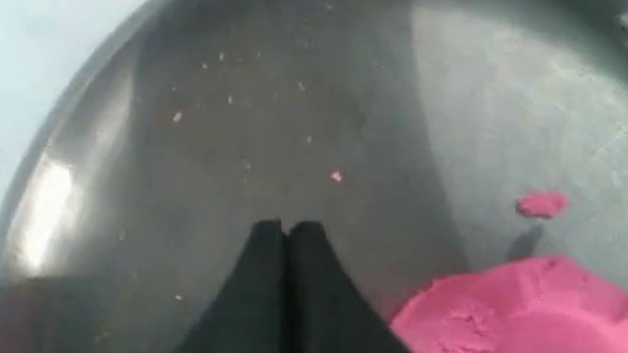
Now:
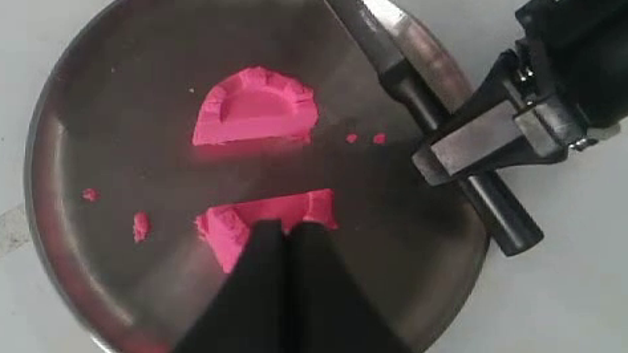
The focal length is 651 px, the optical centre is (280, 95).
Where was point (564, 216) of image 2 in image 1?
out of view
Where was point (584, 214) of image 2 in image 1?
out of view
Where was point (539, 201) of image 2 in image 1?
out of view
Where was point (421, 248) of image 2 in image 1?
out of view
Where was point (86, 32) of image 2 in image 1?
[135, 29]
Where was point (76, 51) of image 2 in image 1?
[109, 67]
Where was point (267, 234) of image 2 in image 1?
on the gripper
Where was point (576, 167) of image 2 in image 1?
out of view
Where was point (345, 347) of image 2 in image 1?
on the gripper
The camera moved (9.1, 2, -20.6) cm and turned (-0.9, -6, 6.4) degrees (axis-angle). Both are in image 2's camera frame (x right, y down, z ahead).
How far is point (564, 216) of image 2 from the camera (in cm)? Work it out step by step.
Same point in image 1: out of view, so can't triangulate
Depth by eye ≈ 38.8 cm
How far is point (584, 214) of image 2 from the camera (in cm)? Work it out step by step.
Same point in image 1: out of view, so can't triangulate
Depth by eye ≈ 39.0 cm
